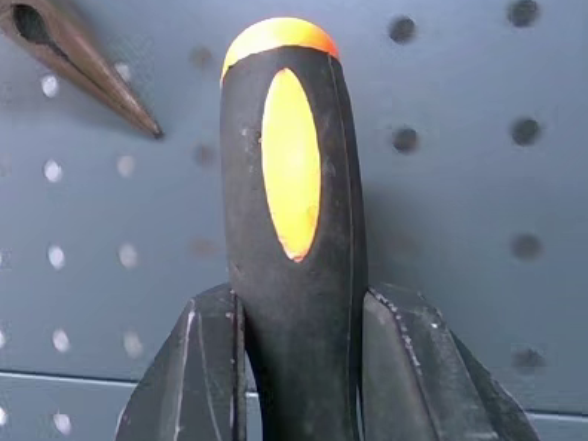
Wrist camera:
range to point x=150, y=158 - 15.1 centimeters
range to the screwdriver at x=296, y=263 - 8.9 centimeters
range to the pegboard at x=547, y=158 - 12.5 centimeters
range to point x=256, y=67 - 9.6 centimeters
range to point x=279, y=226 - 9.0 centimeters
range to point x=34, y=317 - 16.1 centimeters
